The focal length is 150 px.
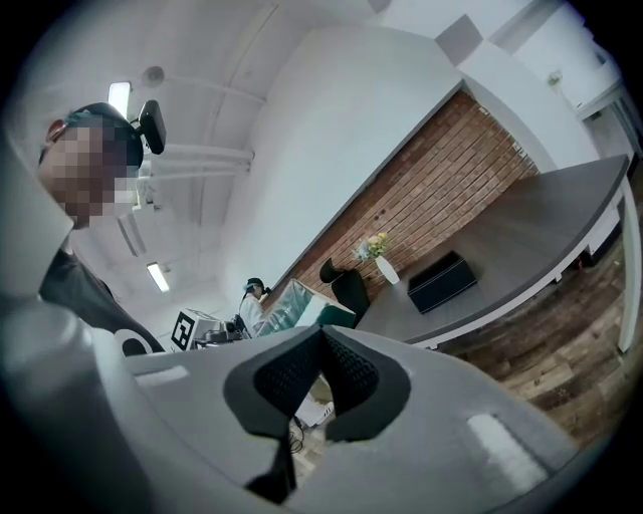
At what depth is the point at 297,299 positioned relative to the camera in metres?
0.15

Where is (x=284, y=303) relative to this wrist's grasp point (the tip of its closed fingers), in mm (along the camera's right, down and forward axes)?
(-34, 1, 53)

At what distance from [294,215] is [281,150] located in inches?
26.69

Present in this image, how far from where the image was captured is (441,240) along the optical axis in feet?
2.85

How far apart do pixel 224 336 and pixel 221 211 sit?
9.451ft

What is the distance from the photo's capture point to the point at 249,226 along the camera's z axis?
79.12 inches

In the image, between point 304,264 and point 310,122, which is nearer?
point 310,122

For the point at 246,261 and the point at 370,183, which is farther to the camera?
the point at 246,261

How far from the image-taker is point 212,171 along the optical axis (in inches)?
55.94

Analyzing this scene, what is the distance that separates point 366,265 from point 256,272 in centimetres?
171.7

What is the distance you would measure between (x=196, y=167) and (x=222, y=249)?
2.09 meters

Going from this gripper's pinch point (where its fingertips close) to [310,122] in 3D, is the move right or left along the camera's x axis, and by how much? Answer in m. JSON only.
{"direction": "left", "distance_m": 0.088}

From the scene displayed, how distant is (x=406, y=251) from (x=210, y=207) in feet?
9.37

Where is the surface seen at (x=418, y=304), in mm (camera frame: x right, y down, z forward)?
(302, 159, 420)

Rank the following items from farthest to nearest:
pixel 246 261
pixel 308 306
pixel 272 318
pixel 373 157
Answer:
pixel 246 261
pixel 373 157
pixel 272 318
pixel 308 306

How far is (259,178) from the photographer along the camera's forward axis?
1.61 meters

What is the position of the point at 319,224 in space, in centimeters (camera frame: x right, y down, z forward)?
(-1.9, -25.7, 128.3)

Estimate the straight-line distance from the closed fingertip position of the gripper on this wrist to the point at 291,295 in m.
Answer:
0.06

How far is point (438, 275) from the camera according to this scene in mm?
382

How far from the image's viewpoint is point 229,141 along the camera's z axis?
4.869 feet

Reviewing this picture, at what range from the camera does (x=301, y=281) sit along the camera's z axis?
1838 mm

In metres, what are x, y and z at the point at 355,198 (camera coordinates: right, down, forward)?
(0.262, -0.448, 1.158)

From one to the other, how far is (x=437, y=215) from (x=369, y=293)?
84.4 centimetres

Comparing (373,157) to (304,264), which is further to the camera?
(304,264)

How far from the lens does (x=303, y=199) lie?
1312 mm

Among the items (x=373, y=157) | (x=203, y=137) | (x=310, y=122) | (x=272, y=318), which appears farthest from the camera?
(x=203, y=137)

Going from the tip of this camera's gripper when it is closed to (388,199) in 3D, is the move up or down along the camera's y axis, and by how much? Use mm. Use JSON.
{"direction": "up", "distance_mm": 451}
